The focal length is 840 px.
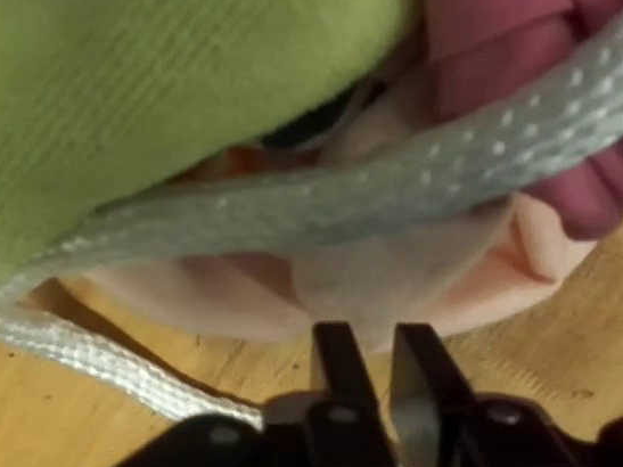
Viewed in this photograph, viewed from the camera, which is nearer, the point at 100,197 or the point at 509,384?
the point at 100,197

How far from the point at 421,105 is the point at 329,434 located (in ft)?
0.183

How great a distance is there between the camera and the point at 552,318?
29.7 cm

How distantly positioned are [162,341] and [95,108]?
15.7 cm

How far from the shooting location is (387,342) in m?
0.199

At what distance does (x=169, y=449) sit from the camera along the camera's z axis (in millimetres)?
114

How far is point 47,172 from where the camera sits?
13.9cm

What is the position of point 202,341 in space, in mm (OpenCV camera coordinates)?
(-37, 37, 279)

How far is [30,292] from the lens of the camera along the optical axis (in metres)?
0.261

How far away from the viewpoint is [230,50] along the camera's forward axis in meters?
0.124

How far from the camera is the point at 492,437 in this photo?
4.90 inches

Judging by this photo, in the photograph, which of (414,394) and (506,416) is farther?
(414,394)

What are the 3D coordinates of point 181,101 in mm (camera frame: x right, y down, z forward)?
(-20, -20, 129)

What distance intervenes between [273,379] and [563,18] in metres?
0.188

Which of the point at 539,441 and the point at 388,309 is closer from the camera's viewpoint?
the point at 539,441

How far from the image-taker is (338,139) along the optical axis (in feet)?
0.484

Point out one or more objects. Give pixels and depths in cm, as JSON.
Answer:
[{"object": "peach cloth", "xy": [224, 291], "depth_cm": 19.0}]

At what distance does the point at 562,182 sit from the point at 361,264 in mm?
41
